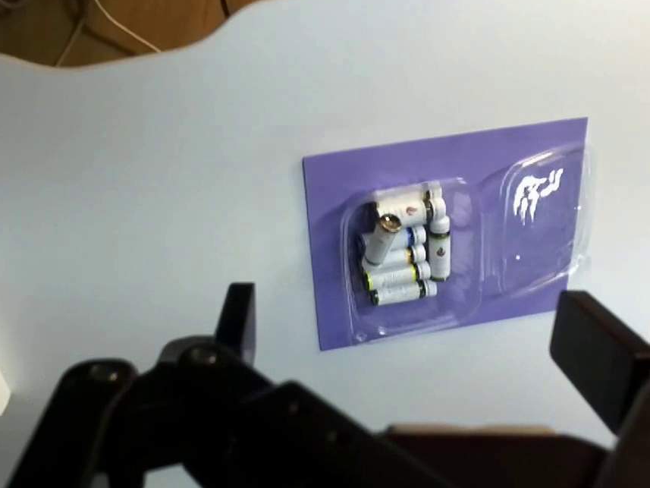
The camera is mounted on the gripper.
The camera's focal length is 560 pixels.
Q1. Estimate, in the real 3D scene, the distance from the plastic box at (460,298) to the white table at (155,195). Round it. Spell it out.
A1. thirty-nine centimetres

Q2. Tell me the distance from the viewpoint to point (232,58). Round it. Spell it out.
A2. fifty-three centimetres

Q3. Tell me if the purple mat at (330,325) is beyond 36 centimetres from the camera. (yes/no)
A3. yes

Q4. What's the length of the vector from the purple mat at (330,325) to point (579,364)? Round it. Spell it out.
A4. fifty-four centimetres

Q5. Quick one: depth of the plastic box at (460,298)? Round it. Spell it out.
A5. seventy centimetres

